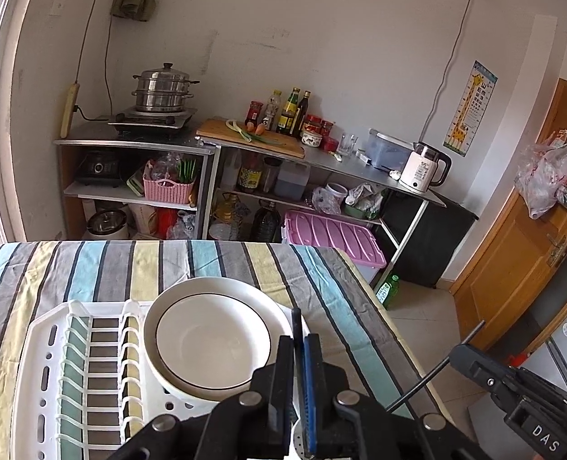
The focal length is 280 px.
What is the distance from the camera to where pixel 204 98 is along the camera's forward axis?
1.32 meters

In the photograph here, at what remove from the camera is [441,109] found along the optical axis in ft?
4.71

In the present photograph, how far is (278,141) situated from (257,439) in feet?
3.96

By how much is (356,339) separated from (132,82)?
1.56 m

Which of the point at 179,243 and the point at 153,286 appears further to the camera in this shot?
the point at 179,243

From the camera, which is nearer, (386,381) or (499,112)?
(386,381)

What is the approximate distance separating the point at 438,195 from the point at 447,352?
103.5 centimetres

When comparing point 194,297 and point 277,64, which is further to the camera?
point 277,64

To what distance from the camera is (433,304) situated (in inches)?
69.08

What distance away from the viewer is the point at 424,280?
6.215 feet

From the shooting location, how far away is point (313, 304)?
0.44m

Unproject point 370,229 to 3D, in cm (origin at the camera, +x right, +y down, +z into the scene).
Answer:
(55.9, -1.3, 175.5)

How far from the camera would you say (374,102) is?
1.41 metres

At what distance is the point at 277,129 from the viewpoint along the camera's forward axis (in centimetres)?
141.8

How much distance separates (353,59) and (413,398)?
153.7cm

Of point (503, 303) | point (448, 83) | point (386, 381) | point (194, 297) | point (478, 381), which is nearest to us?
point (478, 381)

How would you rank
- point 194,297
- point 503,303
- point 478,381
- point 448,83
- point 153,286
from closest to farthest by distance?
point 478,381 < point 194,297 < point 153,286 < point 503,303 < point 448,83

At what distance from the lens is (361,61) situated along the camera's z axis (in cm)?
128.7

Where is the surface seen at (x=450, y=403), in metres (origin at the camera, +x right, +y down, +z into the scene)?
(0.872, 0.868, 1.044)

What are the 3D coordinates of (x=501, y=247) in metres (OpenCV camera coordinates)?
(1.475, 0.059, 1.473)

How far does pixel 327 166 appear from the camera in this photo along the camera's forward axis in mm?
1114

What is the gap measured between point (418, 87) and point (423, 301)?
1.43 meters

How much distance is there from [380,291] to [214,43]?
1.64m
